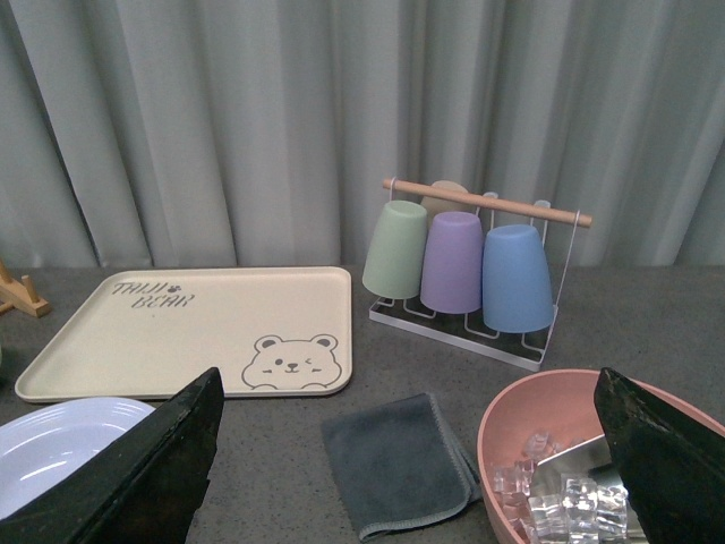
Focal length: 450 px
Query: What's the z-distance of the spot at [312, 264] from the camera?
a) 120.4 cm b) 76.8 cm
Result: b)
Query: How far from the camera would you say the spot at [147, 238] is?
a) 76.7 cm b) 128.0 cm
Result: a)
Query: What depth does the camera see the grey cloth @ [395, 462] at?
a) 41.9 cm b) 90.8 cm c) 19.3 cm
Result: a)
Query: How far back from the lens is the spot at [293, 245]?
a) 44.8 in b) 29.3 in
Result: b)
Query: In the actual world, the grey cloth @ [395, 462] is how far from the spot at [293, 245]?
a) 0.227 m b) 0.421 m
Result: b)
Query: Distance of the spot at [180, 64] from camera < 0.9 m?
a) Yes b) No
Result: a)
